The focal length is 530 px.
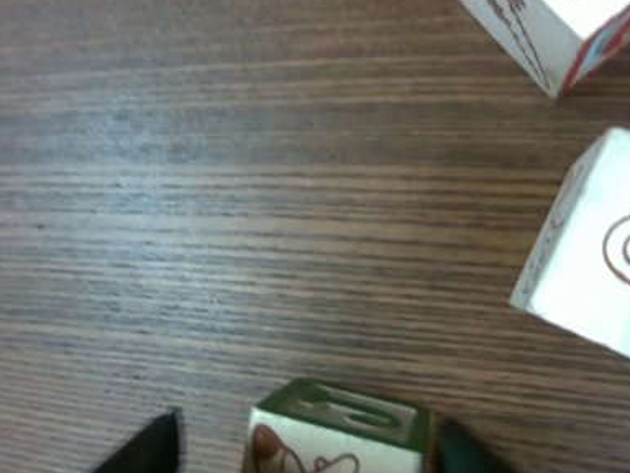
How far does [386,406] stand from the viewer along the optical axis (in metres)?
0.107

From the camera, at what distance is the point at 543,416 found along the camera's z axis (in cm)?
10.4

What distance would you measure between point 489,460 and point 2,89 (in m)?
0.152

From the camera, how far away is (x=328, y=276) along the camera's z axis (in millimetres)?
118

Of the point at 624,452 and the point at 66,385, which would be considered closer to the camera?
the point at 624,452

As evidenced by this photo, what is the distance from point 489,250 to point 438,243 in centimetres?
1.0

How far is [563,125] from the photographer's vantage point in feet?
0.354

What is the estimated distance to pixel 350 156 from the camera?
4.68 inches

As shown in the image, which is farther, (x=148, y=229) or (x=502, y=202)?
(x=148, y=229)

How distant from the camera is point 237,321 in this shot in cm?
12.3

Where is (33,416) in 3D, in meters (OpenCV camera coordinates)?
(-0.073, 0.047, 0.136)

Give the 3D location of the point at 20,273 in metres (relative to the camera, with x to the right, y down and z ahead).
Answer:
(-0.079, 0.010, 0.140)

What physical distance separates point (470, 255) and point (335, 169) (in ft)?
0.113

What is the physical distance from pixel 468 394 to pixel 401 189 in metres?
0.045

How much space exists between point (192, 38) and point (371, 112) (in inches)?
1.96

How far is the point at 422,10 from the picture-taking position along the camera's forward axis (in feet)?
0.385

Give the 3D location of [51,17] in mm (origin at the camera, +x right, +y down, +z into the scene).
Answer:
(-72, -60, 144)

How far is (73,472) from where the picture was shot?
0.131 m

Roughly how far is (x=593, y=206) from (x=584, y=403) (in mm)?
46

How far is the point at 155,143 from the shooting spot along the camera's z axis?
132 mm

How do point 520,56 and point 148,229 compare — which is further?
point 148,229
